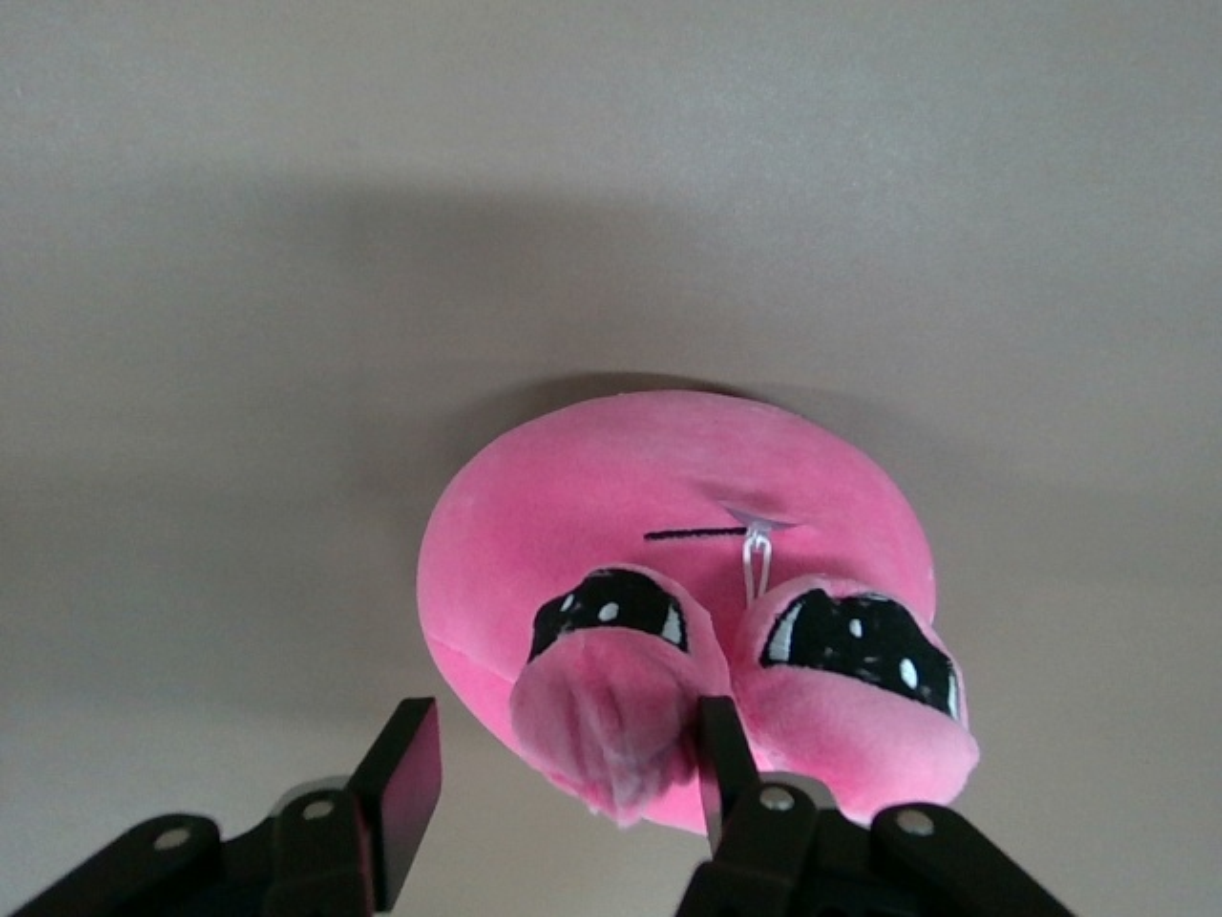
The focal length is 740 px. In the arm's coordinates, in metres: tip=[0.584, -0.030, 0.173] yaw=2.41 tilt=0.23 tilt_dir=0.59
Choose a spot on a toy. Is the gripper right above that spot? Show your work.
Toy: at (617, 602)
Spot straight below the gripper: (567, 730)
Error right in the picture: about 0.010 m
Error up in the picture: about 0.019 m
Picture right, in the arm's axes = (cos(yaw), sin(yaw)) = (cos(2.41), sin(2.41)) = (-0.744, 0.668)
Picture up, in the arm's axes = (-sin(yaw), cos(yaw)) = (-0.668, -0.744)
Move = error right * picture right + error up * picture up = 0.010 * (-0.744, 0.668) + 0.019 * (-0.668, -0.744) = (-0.020, -0.007) m
Goal = tip + move = (0.584, -0.030) + (-0.020, -0.007) = (0.564, -0.037) m
Distance to move = sqrt((-0.020)^2 + (-0.007)^2) = 0.021 m
Lined up (within 0.02 m)? 0.021 >= 0.02, so no
